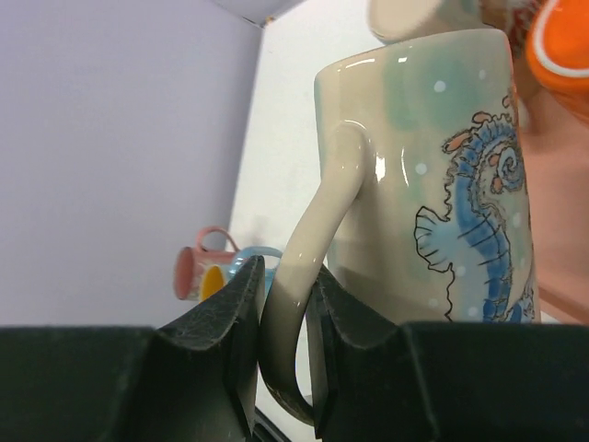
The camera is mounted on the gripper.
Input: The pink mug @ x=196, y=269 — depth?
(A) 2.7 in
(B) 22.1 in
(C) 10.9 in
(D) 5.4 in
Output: (B) 22.1 in
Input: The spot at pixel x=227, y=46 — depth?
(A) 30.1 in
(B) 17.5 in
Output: (A) 30.1 in
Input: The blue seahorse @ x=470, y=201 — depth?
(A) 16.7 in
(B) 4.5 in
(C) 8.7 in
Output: (B) 4.5 in
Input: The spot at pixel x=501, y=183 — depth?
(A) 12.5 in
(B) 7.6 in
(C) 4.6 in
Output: (C) 4.6 in
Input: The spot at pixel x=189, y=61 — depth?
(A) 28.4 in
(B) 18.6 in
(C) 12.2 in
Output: (A) 28.4 in
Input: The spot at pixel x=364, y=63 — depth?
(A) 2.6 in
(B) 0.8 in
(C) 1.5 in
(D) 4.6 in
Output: (D) 4.6 in
